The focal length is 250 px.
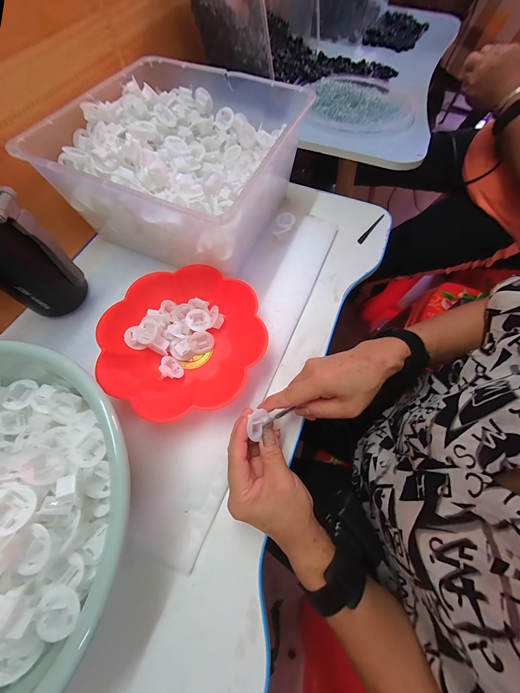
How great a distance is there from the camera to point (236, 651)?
0.792 feet

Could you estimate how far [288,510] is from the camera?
22.8 cm

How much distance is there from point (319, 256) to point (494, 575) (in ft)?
1.296

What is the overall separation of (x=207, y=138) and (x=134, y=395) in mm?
416

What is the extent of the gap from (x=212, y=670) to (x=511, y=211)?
0.876m

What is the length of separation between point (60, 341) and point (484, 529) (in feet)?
1.603

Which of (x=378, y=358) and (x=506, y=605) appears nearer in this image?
(x=506, y=605)

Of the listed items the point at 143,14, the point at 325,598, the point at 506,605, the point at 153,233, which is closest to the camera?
the point at 506,605

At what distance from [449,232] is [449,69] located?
117.8cm

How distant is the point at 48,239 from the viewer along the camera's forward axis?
29.3cm

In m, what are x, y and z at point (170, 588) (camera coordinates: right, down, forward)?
(-0.089, 0.241, 0.261)

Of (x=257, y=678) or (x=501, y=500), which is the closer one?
(x=501, y=500)

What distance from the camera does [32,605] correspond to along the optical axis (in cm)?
20.1

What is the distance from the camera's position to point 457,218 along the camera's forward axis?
623 mm

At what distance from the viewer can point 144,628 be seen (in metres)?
0.251

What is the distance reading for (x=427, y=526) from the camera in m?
0.203

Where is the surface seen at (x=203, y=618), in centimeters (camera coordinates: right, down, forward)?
(-5.4, 26.4, 25.4)

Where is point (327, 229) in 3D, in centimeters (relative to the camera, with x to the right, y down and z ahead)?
(12.1, -20.9, 44.0)

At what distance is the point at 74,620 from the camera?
202 mm

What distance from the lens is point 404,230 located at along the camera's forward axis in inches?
28.18

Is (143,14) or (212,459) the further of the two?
(143,14)

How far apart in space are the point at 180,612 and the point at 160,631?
0.070ft

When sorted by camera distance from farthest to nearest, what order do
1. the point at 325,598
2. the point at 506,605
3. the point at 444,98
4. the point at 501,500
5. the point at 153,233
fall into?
the point at 444,98, the point at 153,233, the point at 325,598, the point at 501,500, the point at 506,605
